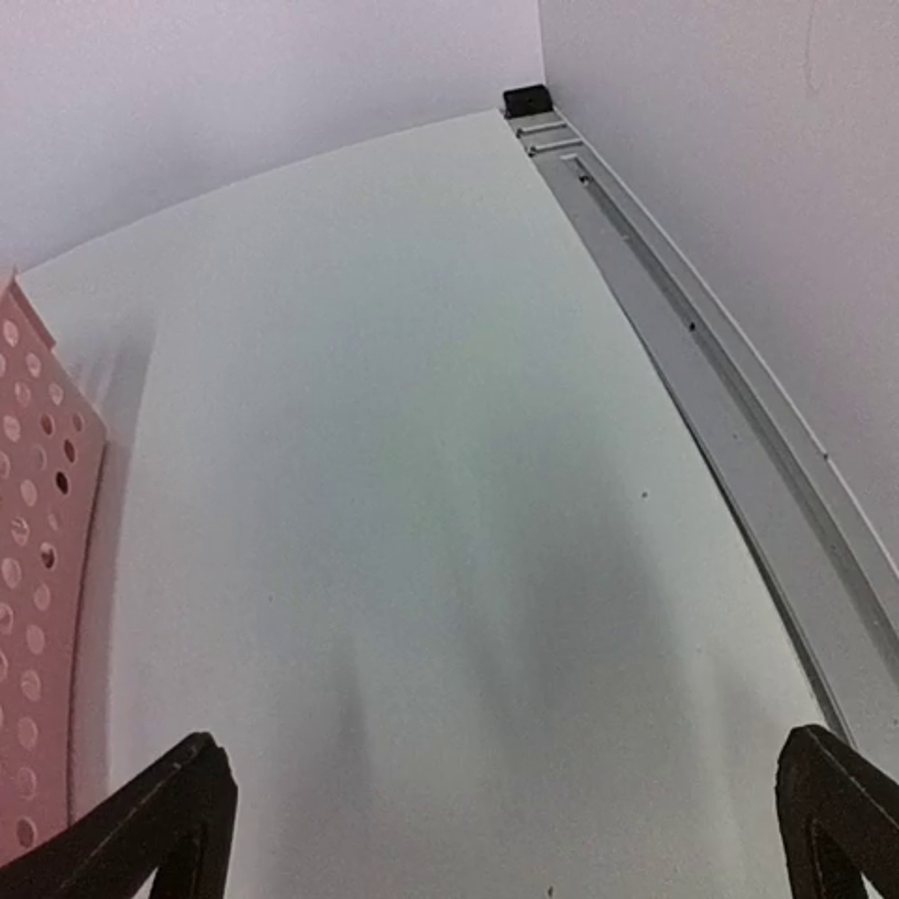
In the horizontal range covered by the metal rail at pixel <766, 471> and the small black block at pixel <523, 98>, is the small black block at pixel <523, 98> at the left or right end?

left

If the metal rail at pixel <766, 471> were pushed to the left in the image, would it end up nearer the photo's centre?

yes

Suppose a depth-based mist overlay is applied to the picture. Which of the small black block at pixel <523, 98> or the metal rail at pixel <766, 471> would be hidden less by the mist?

the metal rail

